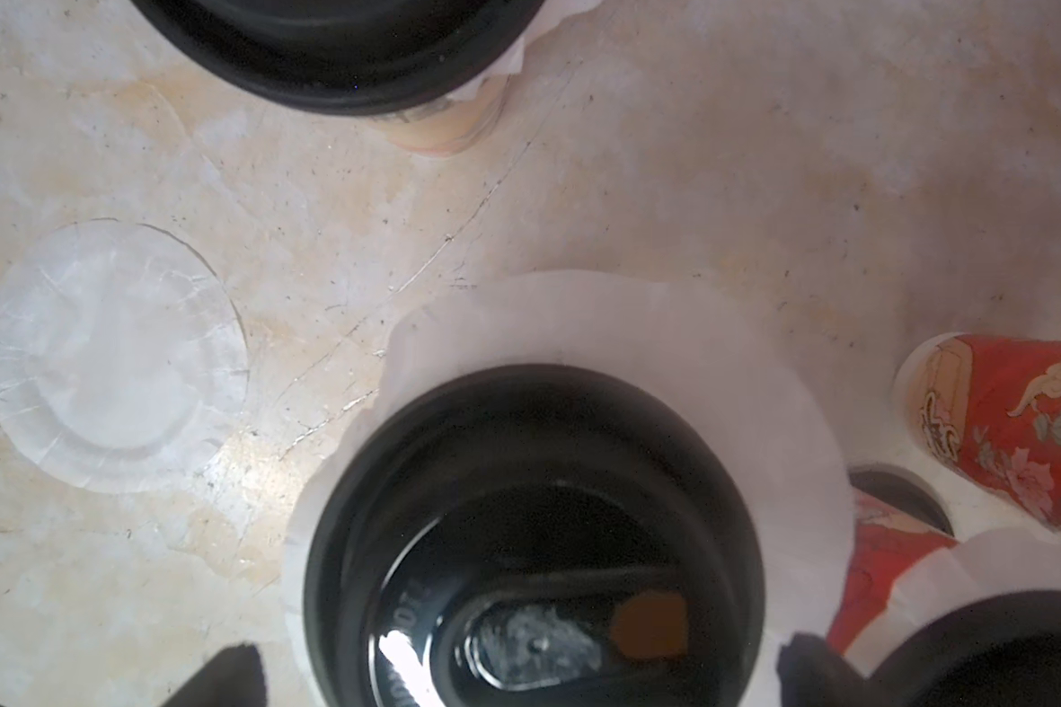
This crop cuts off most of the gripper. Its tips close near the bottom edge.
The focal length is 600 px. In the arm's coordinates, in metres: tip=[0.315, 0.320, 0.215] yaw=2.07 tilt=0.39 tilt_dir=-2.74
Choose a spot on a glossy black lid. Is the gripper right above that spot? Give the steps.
Glossy black lid: at (534, 595)
Spot straight below the gripper: (515, 653)
Offset right in the image ~ 0.004 m
Offset up in the image ~ 0.011 m
Image right, in the arm's axes = (cos(yaw), sin(yaw)) = (cos(2.07), sin(2.07)) = (-0.479, 0.878)
Image up, in the arm's axes = (-sin(yaw), cos(yaw)) = (-0.878, -0.479)
Move = offset right * image right + offset up * image up = 0.004 * (-0.479, 0.878) + 0.011 * (-0.878, -0.479) = (-0.012, -0.002) m
Target = tip + move = (0.315, 0.320) + (-0.012, -0.002) = (0.303, 0.318) m
Distance to move = sqrt((-0.012)**2 + (-0.002)**2) = 0.012 m
Lined up (within 0.02 m)? 0.012 < 0.02, so yes
